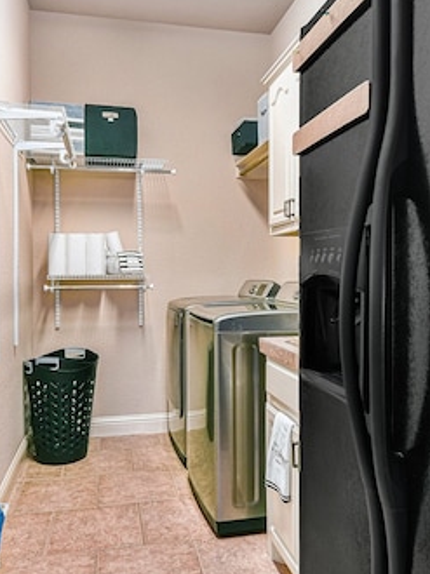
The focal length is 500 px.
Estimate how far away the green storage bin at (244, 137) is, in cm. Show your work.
Edge pixels: (245, 118), (244, 155)
True size: about 24.8 cm
Apparent size = sqrt((245 - 244)^2 + (155 - 118)^2) = 37 px
Distance = focal length * true size / apparent size = 500 * 24.8 / 37 = 335.1 cm
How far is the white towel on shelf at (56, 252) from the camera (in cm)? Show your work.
Edge pixels: (57, 232), (57, 277)
True size: about 29.2 cm
Apparent size = 277 - 232 = 45 px
Distance = focal length * true size / apparent size = 500 * 29.2 / 45 = 324.4 cm
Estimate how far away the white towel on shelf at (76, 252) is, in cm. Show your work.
Edge pixels: (76, 233), (76, 276)
True size: about 28.4 cm
Apparent size = 276 - 233 = 43 px
Distance = focal length * true size / apparent size = 500 * 28.4 / 43 = 330.2 cm
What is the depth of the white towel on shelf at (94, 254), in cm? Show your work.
Edge pixels: (96, 233), (96, 276)
True size: about 28.5 cm
Apparent size = 276 - 233 = 43 px
Distance = focal length * true size / apparent size = 500 * 28.5 / 43 = 331.4 cm
